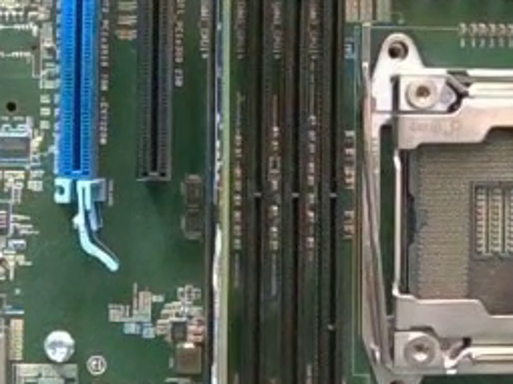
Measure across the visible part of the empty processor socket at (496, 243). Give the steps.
Actual span: about 8.4 cm
Edge pixels: (493, 71), (499, 372)
Span in pixels = sqrt((499 - 493)^2 + (372 - 71)^2) = 301 px
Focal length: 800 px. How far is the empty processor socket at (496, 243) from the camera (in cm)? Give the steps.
Depth = focal length * actual span / span in pixels = 800 * 8.4 / 301 = 22.3 cm
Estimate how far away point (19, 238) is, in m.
0.22
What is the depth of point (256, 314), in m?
0.22
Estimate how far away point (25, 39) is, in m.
0.22
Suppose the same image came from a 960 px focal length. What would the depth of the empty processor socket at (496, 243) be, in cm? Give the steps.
Depth = focal length * actual span / span in pixels = 960 * 8.4 / 301 = 26.8 cm
